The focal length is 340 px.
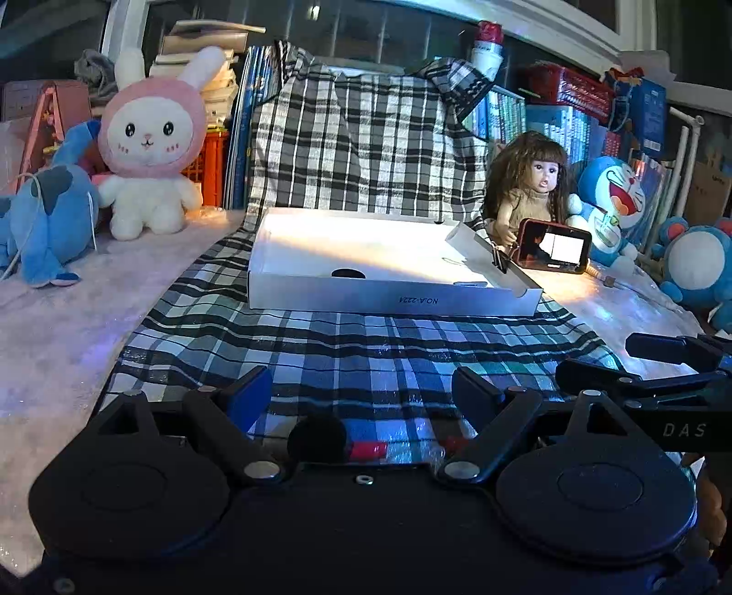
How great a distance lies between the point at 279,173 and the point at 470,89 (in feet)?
1.114

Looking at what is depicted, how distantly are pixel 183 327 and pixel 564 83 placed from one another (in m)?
0.816

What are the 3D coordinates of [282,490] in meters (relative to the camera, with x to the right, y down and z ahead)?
(-0.015, 0.037, 0.054)

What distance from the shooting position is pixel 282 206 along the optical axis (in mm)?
505

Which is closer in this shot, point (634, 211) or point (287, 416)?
point (287, 416)

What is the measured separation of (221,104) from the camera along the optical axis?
1.484 ft

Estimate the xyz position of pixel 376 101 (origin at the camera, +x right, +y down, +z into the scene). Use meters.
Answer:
(0.022, -0.309, 0.507)

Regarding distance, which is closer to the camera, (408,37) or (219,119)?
(219,119)

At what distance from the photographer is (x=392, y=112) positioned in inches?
20.10

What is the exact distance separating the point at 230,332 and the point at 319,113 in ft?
1.294

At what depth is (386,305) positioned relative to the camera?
30.2 cm

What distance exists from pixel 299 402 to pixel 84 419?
0.466 feet

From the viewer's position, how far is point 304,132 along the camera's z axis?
0.492 m

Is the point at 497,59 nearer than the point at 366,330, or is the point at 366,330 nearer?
the point at 366,330

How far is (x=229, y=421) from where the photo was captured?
7.6cm

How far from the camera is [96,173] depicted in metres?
0.377

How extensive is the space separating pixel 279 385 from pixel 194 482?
0.164 meters

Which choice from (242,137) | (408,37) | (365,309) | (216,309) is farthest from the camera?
(408,37)

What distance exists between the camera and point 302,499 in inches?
2.05

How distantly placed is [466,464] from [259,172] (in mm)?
513

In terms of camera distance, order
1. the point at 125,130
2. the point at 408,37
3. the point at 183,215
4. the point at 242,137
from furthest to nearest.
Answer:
the point at 408,37 → the point at 242,137 → the point at 183,215 → the point at 125,130

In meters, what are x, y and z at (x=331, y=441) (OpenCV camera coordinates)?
(-0.016, 0.079, 0.163)

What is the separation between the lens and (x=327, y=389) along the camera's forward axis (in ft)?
0.702
